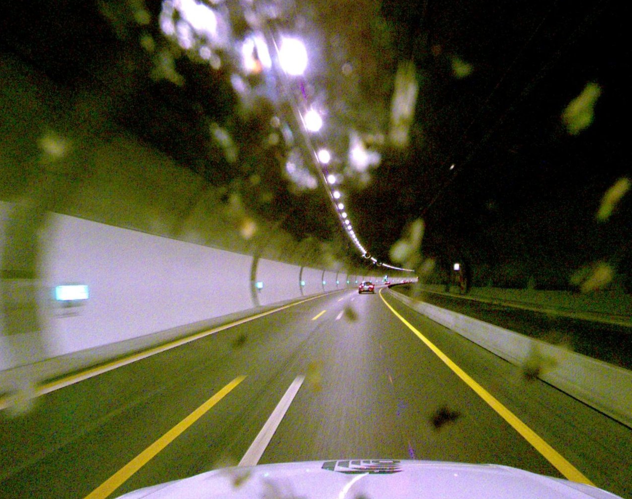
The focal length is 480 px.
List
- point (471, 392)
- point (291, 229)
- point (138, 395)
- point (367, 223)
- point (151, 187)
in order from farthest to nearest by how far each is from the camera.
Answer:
1. point (367, 223)
2. point (291, 229)
3. point (151, 187)
4. point (138, 395)
5. point (471, 392)

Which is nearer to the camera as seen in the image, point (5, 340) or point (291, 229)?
point (5, 340)

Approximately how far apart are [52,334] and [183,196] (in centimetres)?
663

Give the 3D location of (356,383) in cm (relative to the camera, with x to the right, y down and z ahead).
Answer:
(63, 197, 703)

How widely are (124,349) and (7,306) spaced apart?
2.47 metres

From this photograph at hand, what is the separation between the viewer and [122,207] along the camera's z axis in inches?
518

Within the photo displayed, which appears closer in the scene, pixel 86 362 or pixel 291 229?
pixel 86 362

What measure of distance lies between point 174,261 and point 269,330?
4.69 metres

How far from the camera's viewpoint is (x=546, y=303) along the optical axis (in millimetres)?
24715

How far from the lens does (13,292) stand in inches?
380

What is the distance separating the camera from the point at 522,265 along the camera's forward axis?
2972cm

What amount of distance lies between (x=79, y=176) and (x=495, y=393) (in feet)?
30.9

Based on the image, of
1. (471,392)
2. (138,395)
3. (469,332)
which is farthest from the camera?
(469,332)

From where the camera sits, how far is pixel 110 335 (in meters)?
12.7

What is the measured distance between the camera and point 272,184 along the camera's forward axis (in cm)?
2268

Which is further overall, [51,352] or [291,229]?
[291,229]

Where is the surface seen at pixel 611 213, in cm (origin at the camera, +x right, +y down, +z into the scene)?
(1145, -138, 1783)

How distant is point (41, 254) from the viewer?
10.4 m

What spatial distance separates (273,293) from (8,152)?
2705 cm

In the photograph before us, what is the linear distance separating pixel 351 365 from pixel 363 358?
955 mm

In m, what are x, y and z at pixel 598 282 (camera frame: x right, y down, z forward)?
(12.22, 1.40, 19.78)

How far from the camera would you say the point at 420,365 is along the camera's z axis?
8.23 meters

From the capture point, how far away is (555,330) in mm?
13265
